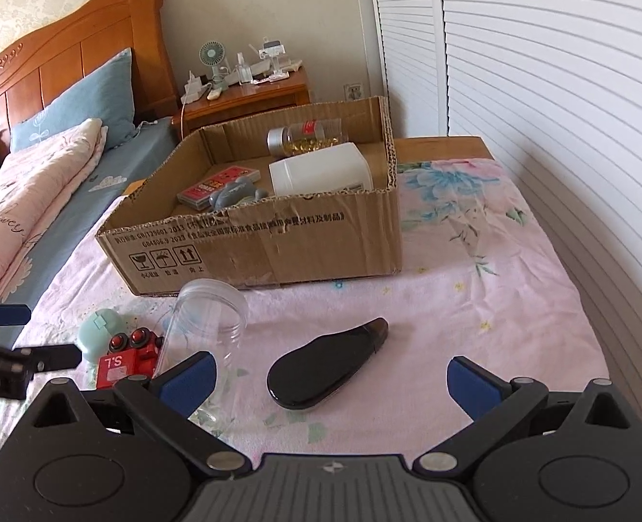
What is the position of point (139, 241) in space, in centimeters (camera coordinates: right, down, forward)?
(-14.9, -1.7, 26.8)

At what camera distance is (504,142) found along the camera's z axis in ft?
1.747

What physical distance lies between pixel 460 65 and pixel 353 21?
3.037ft

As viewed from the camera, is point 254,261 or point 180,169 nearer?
point 254,261

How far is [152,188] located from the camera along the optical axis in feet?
1.168

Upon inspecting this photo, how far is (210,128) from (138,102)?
105.2 centimetres

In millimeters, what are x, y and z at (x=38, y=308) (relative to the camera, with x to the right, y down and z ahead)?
(-355, 56, 346)

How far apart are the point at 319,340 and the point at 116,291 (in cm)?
24.0

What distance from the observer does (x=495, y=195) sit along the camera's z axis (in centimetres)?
32.9

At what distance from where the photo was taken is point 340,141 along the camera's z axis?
1.351ft

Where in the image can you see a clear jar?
(204,323)

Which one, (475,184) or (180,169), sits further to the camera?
(180,169)

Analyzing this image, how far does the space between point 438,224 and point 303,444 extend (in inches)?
8.69

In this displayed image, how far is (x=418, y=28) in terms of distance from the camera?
817 mm

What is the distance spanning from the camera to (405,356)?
0.221 m

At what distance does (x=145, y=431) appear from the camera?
66 millimetres

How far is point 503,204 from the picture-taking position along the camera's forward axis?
1.039ft

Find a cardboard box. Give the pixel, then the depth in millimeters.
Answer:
(269, 252), 267 millimeters

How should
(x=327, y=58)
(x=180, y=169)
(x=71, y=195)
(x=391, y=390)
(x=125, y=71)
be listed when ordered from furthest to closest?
(x=327, y=58), (x=125, y=71), (x=71, y=195), (x=180, y=169), (x=391, y=390)
